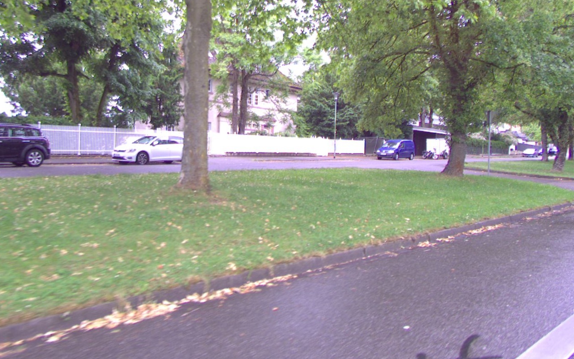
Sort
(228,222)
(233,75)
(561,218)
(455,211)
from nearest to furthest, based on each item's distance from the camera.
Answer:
(228,222) → (455,211) → (561,218) → (233,75)

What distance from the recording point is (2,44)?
2217 centimetres

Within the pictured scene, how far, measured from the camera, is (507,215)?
11.2m

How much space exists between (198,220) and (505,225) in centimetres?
711

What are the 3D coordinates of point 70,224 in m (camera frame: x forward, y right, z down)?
(6.35, -3.20, 0.65)

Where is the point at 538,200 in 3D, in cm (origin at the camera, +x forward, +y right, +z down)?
(1377, 701, 54)

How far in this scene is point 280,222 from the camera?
7.84 meters

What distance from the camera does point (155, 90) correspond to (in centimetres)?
2575

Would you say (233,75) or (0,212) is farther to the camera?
(233,75)

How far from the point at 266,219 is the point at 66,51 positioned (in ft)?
63.1

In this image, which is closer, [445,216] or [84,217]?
[84,217]

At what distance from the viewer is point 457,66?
18293 millimetres

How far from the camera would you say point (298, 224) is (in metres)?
7.92

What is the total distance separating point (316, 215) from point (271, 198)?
62.9 inches

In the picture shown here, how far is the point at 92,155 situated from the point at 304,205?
681 inches

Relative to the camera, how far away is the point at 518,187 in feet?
55.3

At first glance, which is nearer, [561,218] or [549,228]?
[549,228]

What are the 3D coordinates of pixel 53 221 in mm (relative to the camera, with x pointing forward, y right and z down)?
(6368, -3474, 616)

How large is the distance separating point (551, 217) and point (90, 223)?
10723 millimetres

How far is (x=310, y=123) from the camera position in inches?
1690

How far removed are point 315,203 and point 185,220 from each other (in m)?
3.57

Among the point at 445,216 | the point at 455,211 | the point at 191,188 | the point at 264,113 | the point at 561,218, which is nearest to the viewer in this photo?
the point at 191,188

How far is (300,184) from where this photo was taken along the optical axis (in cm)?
1276
